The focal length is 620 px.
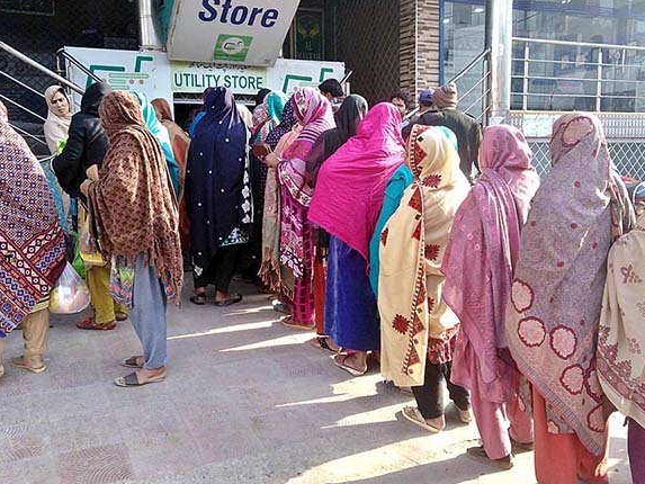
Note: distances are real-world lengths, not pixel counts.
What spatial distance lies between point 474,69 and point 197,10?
14.7 ft

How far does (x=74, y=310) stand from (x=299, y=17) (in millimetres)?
7450

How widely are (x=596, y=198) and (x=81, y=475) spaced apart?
2241 millimetres

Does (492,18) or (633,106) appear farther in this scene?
(633,106)

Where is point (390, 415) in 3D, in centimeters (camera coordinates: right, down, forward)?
(34, 86, 307)

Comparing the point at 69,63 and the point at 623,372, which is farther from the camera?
the point at 69,63

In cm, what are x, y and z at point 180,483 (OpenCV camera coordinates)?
(-57, 96, 246)

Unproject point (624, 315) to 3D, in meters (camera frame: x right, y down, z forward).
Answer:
(1.03, 0.25, 2.10)

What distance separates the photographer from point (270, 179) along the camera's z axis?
446 centimetres

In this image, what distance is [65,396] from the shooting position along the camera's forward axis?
3227mm

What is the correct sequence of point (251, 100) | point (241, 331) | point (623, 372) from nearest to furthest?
point (623, 372) → point (241, 331) → point (251, 100)

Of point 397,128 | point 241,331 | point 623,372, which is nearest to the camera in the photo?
point 623,372

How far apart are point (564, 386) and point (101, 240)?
2.36 m

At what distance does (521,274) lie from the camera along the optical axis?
2250 millimetres

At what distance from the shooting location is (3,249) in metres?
3.22

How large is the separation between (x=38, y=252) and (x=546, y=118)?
6.04 meters

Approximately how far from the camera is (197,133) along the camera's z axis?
470cm

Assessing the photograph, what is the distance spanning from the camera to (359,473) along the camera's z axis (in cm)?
255

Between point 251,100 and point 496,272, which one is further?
point 251,100

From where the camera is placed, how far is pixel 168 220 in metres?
3.23

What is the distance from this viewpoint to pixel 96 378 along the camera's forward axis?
3.46m

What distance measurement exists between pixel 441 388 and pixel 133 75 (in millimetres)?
5009

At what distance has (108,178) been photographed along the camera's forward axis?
310cm
